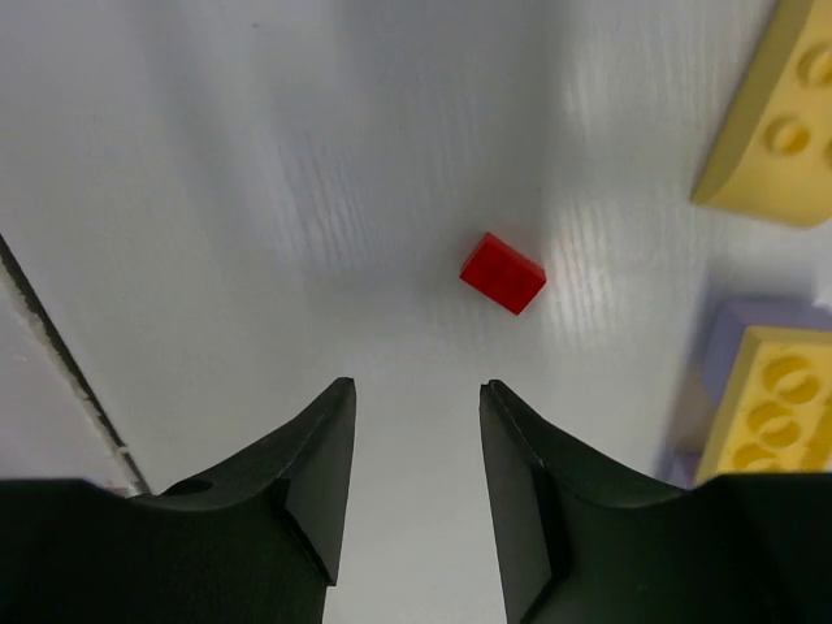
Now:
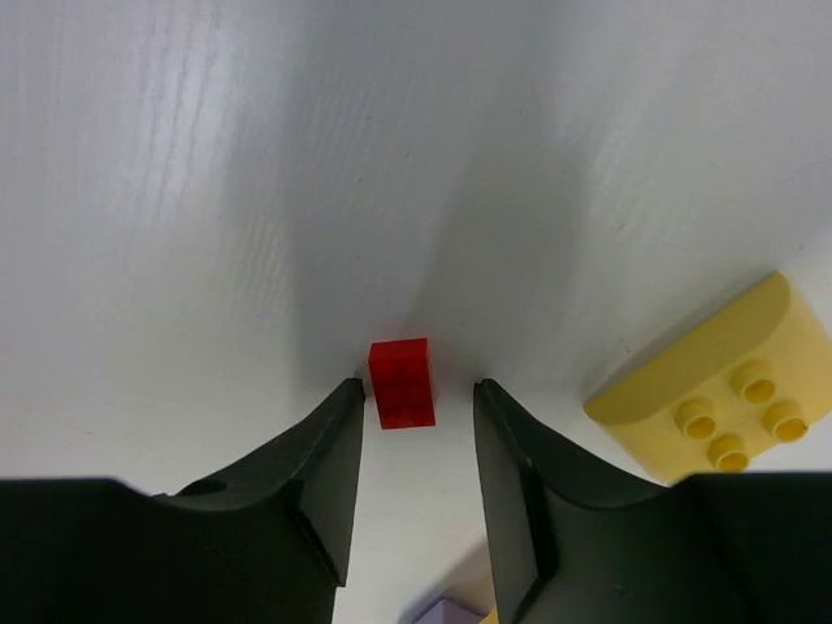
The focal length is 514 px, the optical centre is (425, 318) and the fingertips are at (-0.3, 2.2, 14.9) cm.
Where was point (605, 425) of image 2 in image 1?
[709, 206]
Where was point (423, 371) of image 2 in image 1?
[524, 269]
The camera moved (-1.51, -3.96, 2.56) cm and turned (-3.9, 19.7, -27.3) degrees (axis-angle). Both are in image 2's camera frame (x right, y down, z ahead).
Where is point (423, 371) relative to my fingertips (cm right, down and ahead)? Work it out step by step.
In image 1: (524, 269)
Lens distortion: small
Without the rotation = (524, 269) rotated by (3.9, -19.7, 27.3) degrees = (372, 245)
Shift in y = 245 − 371 = -126 px
Pixels from centre = 245 − 318 = -73 px
Depth = (focal length × move down − pixels from centre × move ahead) ÷ shift = (514 × (-3.96) − (-73) × 2.56) ÷ (-126) = (-2035.44 − (-186.88)) ÷ (-126) = -1848.56 ÷ (-126) = 14.7 cm
Right of the camera = (x − centre x) × depth ÷ focal length = (423 − 425) × 14.7 ÷ 514 = -0.1 cm
Down from the camera = (y − centre y) × depth ÷ focal length = (371 − 318) × 14.7 ÷ 514 = 1.5 cm
From the fingertips = (right, down, depth) − fingertips = (-0.1, 1.5, 14.7) − (-0.3, 2.2, 14.9) = (0.2, -0.7, -0.2) cm
Between the fingers? yes
